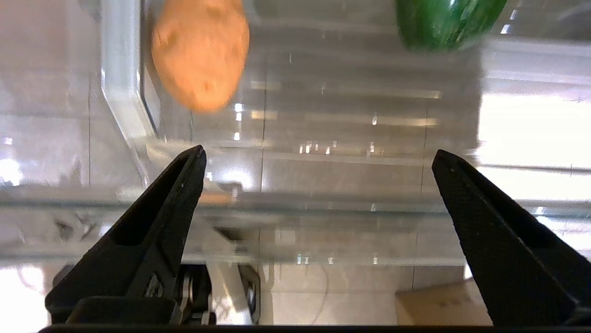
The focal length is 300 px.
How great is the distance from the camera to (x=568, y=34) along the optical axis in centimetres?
33.1

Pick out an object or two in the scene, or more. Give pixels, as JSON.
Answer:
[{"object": "pepper", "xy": [447, 22]}]

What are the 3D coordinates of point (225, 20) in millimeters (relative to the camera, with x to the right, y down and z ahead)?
(-48, -99, 201)

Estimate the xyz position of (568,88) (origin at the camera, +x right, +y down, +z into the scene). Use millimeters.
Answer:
(306, -89, 336)

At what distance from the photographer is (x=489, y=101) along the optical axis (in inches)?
13.23

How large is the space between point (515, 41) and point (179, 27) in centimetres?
35.0

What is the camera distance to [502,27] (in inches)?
12.84

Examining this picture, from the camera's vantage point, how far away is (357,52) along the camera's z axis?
0.300 metres

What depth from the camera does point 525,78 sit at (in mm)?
337

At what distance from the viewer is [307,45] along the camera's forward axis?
0.307m

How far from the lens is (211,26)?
19.8cm

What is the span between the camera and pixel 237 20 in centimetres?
20.8
